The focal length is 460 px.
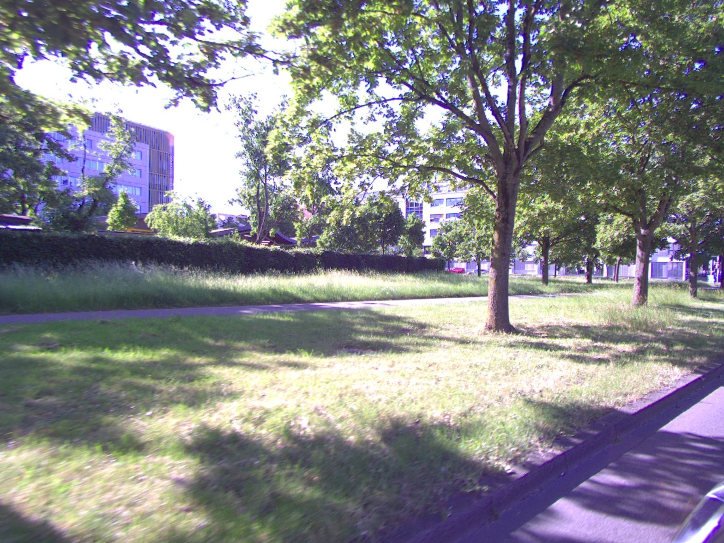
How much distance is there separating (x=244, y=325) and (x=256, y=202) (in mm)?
30717

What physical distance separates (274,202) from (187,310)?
76.2 feet

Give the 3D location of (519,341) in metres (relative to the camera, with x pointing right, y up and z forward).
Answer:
(2.93, -1.26, 8.62)

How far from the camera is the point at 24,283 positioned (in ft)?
37.3

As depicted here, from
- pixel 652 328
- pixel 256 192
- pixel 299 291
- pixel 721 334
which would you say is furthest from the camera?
pixel 256 192

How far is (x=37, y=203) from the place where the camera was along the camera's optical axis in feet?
99.3

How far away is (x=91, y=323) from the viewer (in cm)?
859

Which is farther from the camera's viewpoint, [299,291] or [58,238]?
[58,238]

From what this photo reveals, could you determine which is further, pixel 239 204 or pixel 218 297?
pixel 239 204

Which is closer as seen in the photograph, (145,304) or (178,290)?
(145,304)

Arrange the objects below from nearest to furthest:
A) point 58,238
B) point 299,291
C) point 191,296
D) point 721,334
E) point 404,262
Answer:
point 721,334
point 191,296
point 299,291
point 58,238
point 404,262

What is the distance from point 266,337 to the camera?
337 inches

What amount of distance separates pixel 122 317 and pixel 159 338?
2061 millimetres

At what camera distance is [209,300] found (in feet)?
45.6

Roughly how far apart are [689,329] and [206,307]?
12.1m

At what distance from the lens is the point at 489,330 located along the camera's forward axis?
981cm

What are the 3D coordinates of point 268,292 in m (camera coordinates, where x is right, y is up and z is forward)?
(-3.24, -0.68, 15.70)

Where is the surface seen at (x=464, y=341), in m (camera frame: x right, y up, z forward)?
(1.92, -1.27, 8.69)

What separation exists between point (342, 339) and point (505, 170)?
16.1 feet

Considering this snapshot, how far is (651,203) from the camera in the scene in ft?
59.0

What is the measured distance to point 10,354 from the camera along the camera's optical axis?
625 cm

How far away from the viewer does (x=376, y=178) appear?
1193 cm

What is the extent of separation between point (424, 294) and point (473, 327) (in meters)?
9.44
